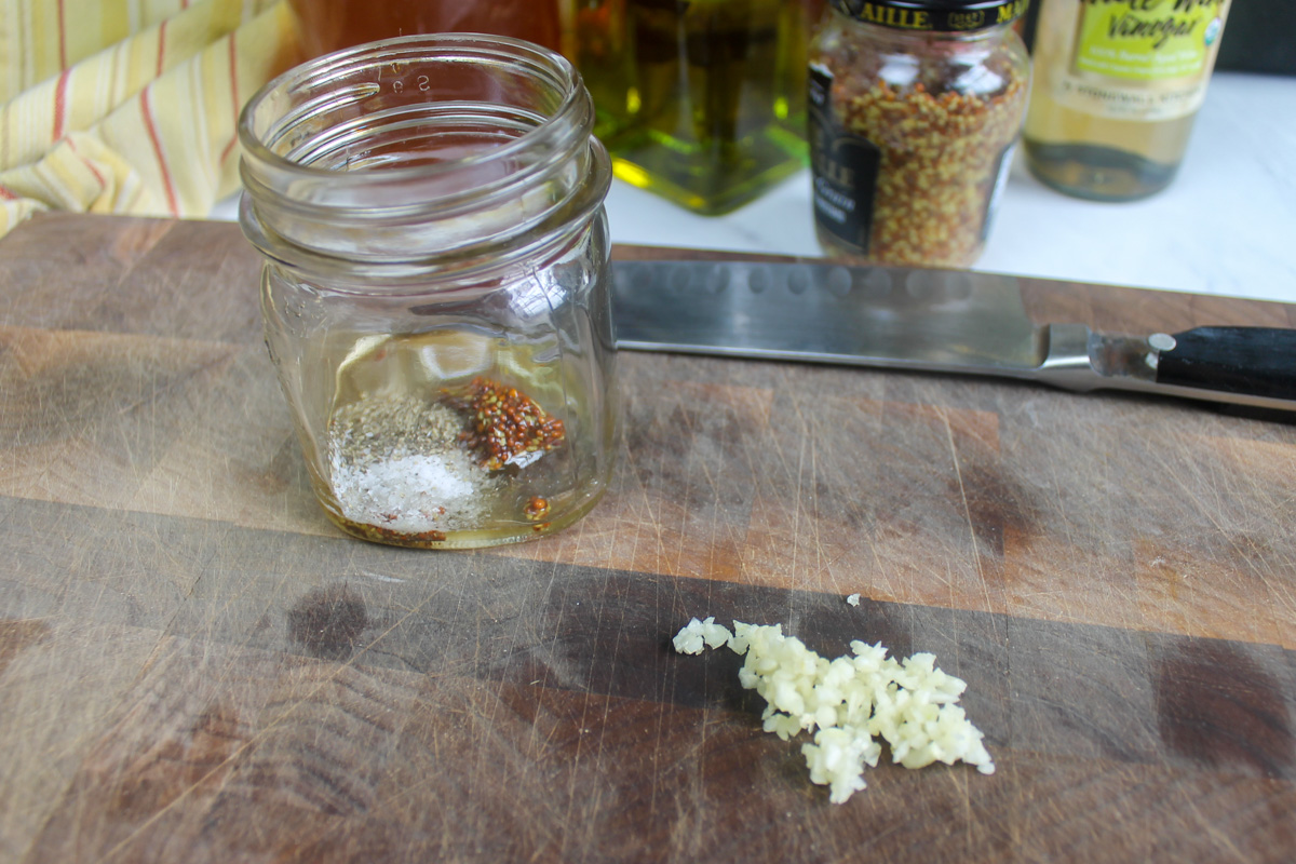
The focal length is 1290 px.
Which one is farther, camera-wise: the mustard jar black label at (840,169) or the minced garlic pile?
The mustard jar black label.
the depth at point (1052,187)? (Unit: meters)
Approx. 0.428 m.
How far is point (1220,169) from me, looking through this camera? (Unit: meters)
Approx. 0.434 m.
